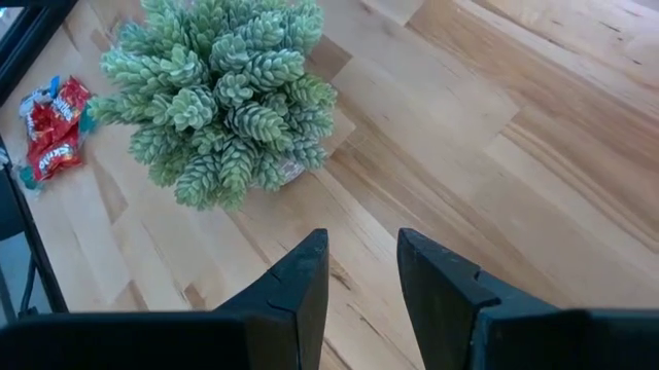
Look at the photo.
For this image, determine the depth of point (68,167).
41.6 centimeters.
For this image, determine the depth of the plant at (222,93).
17.5 centimeters.
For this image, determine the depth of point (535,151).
22.2 centimeters.
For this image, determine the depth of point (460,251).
22.7 centimeters.
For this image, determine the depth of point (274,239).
28.5 centimeters.
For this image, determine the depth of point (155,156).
19.4 centimeters.
